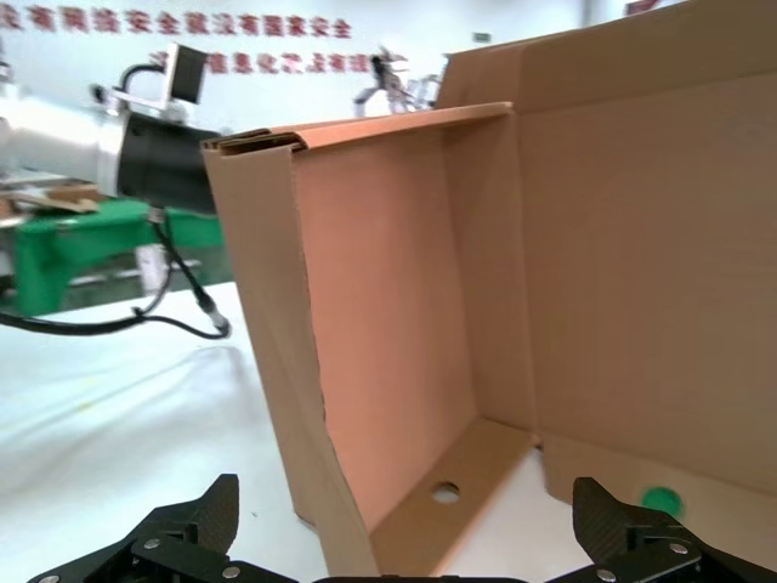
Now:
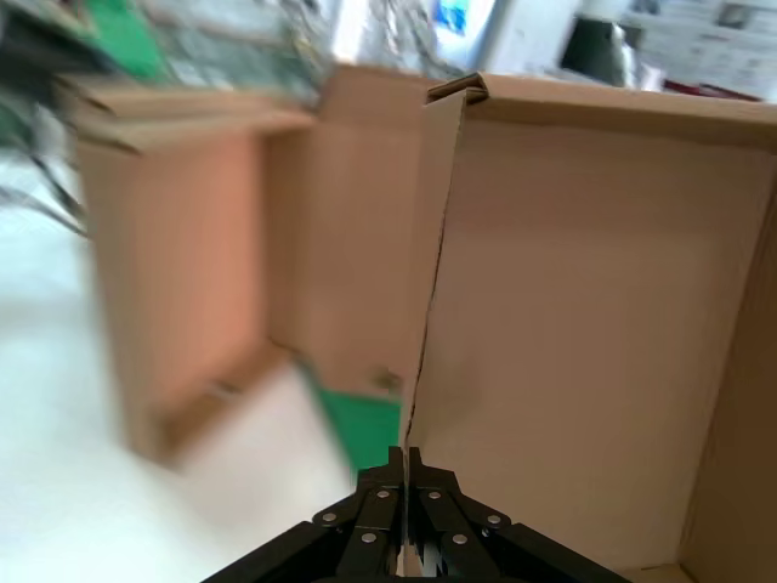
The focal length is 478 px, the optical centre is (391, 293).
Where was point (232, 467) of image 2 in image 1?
[493, 539]
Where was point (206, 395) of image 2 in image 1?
[420, 462]
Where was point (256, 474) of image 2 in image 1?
[527, 541]
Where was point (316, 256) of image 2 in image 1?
[501, 266]
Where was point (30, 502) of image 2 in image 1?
out of view
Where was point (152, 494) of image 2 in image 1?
out of view
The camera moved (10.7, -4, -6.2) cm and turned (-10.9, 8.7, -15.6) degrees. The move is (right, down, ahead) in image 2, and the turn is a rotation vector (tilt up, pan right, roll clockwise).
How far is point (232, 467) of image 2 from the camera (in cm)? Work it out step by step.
In image 1: (493, 539)
Lens distortion: small
Corrected for the turn = (493, 539) rotated by (10.9, -8.7, 15.6) degrees = (363, 439)
Shift in x = 363 − 232 = 131 px
Pixels from centre = 363 − 391 = -28 px
Depth = (focal length × move right − pixels from centre × move ahead) ÷ shift = (478 × 10.7 − (-28) × (-6.2)) ÷ 131 = (5114.6 − 173.6) ÷ 131 = 4941 ÷ 131 = 37.7 cm
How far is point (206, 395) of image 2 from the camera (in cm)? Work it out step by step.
In image 1: (420, 462)
Lens distortion: small
Corrected for the turn = (420, 462) rotated by (10.9, -8.7, 15.6) degrees = (315, 359)
Shift in x = 315 − 206 = 109 px
Pixels from centre = 315 − 391 = -76 px
Depth = (focal length × move right − pixels from centre × move ahead) ÷ shift = (478 × 10.7 − (-76) × (-6.2)) ÷ 109 = (5114.6 − 471.2) ÷ 109 = 4643.4 ÷ 109 = 42.6 cm
